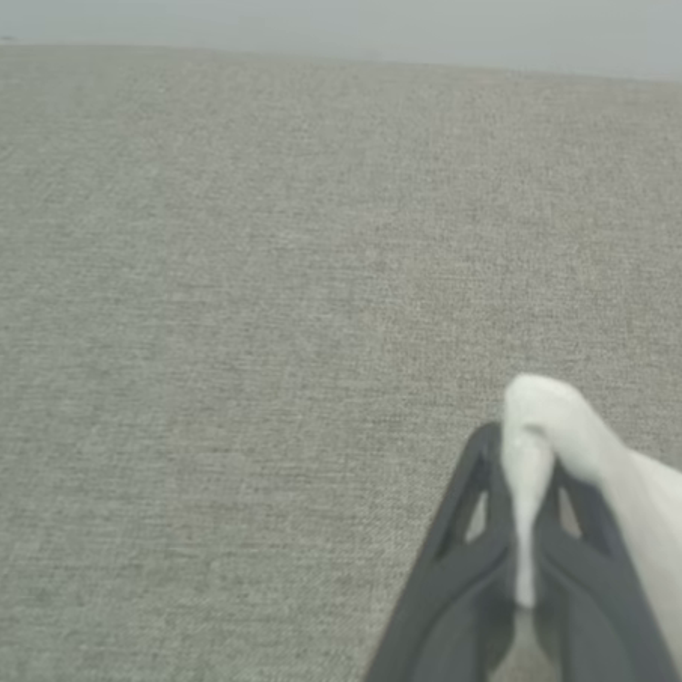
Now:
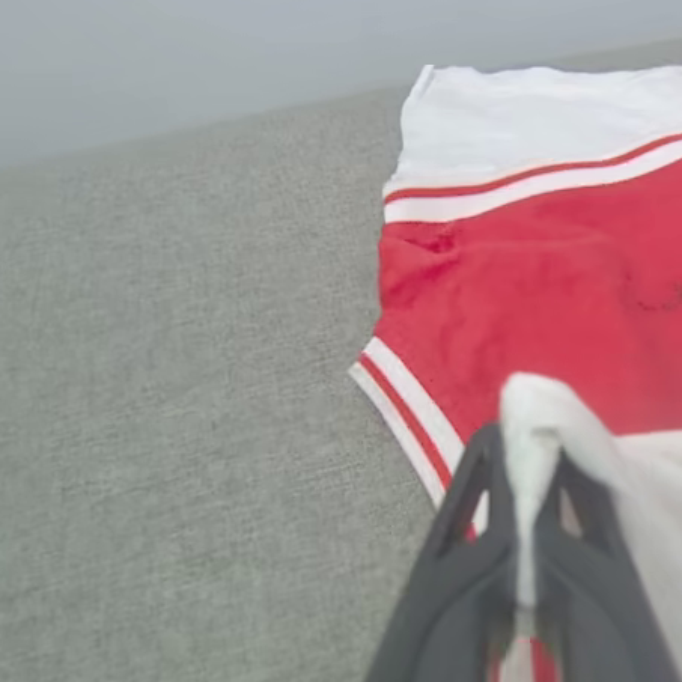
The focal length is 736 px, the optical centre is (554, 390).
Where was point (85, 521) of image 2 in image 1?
[260, 259]
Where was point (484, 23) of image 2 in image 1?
[674, 54]
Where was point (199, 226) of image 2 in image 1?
[403, 109]
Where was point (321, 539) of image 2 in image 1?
[438, 317]
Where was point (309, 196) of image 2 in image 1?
[496, 111]
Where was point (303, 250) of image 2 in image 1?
[481, 141]
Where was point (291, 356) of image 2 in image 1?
[451, 201]
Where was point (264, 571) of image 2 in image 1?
[387, 324]
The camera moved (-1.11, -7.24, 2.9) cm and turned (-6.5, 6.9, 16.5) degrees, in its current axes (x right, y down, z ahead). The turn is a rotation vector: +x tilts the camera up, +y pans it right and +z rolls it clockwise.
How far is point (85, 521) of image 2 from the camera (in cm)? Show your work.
Same point in image 1: (260, 259)
Lens distortion: too large to triangulate
Depth ~ 19.7 cm
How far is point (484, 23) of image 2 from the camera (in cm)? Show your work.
Same point in image 1: (674, 54)
Lens distortion: small
Corrected for the turn = (674, 54) rotated by (6.5, -6.9, -16.5) degrees = (472, -59)
Disparity in y = -59 - 23 = -82 px
Pixels from centre = -59 - 390 = -449 px
Depth = (focal length * move down - pixels from centre * move ahead) / disparity = (736 * (-7.24) - (-449) * 2.9) / (-82) = (-5328.64 - (-1302.1)) / (-82) = -4026.54 / (-82) = 49.1 cm
